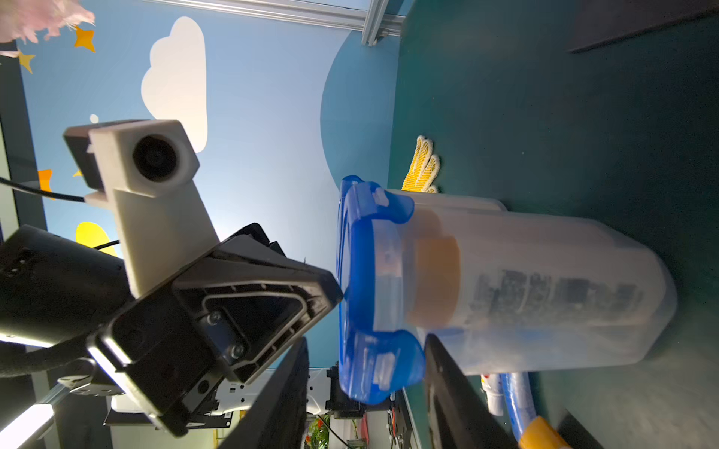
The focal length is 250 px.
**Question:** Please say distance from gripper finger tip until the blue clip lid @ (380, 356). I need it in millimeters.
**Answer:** 8 mm

